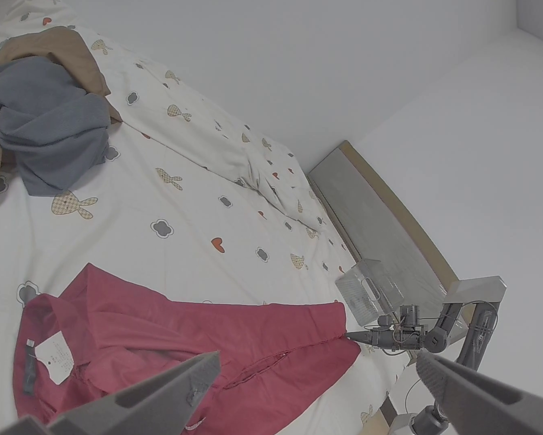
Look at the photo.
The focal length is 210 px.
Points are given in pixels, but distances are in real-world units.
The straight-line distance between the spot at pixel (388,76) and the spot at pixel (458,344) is 167 centimeters.
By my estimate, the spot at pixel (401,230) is 103 centimeters from the camera.
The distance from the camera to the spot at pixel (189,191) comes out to 56 centimeters.
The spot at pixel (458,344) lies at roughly 61 centimeters from the camera.
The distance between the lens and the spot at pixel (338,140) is 150 centimeters.
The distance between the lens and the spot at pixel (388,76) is 116 centimeters.
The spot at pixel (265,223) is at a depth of 71 centimeters.
